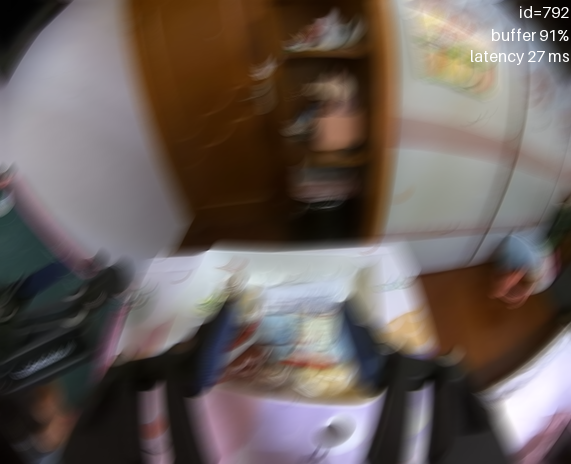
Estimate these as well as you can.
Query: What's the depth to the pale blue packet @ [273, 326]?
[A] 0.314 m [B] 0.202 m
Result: A
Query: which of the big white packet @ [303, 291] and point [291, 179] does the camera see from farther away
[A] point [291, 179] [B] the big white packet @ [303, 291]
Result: A
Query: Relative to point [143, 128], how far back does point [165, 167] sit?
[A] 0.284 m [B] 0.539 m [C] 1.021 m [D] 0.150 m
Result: A
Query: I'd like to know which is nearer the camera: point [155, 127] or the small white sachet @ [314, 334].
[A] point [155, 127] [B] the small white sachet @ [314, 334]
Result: B
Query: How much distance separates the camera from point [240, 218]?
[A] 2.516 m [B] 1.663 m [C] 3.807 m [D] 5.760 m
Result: B
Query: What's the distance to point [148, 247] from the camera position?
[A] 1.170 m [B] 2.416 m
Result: A
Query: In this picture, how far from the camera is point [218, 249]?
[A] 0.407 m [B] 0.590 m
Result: A
